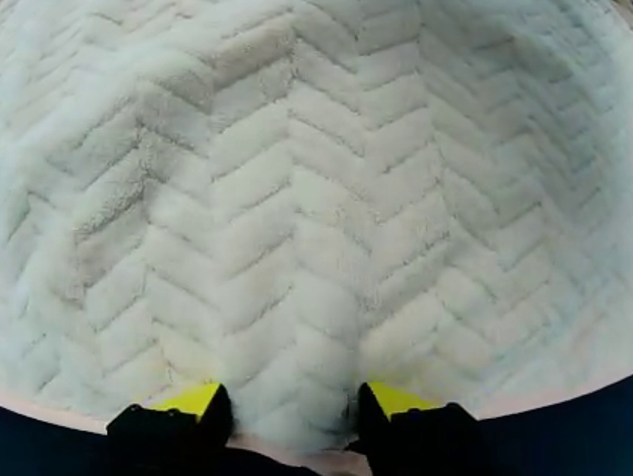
[request] Find the distance between the towel at (293,188) and pixel (404,215).
[A] 0.022 m [B] 0.038 m
[reply] [B] 0.038 m
[request] Tell me the distance from the camera to the towel at (293,188).
[A] 0.054 m [B] 0.101 m [C] 0.028 m
[reply] [B] 0.101 m
[request] Camera-to-pixel (351,315) range?
[A] 0.026 m [B] 0.102 m [C] 0.051 m
[reply] [B] 0.102 m
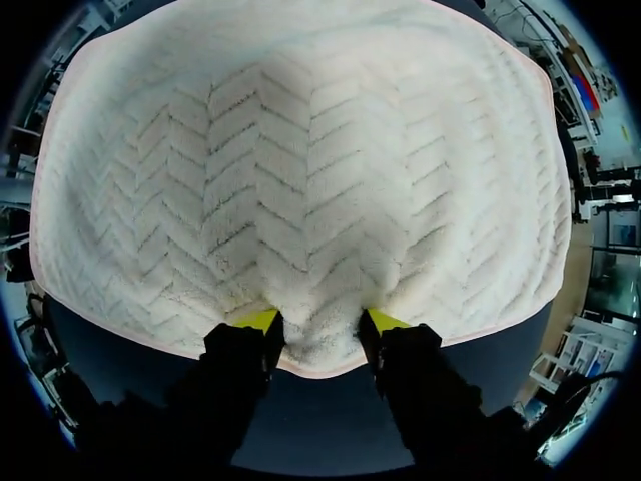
[request] Find the distance between pixel (450,113) and the towel at (300,179).
[A] 0.103 m [B] 0.278 m [C] 0.063 m [D] 0.169 m
[reply] [A] 0.103 m
[request] Tell me the distance from the camera to the towel at (300,179).
[A] 0.141 m [B] 0.094 m
[reply] [B] 0.094 m
[request] Camera-to-pixel (235,309) range?
[A] 0.162 m [B] 0.034 m [C] 0.057 m [D] 0.096 m
[reply] [D] 0.096 m
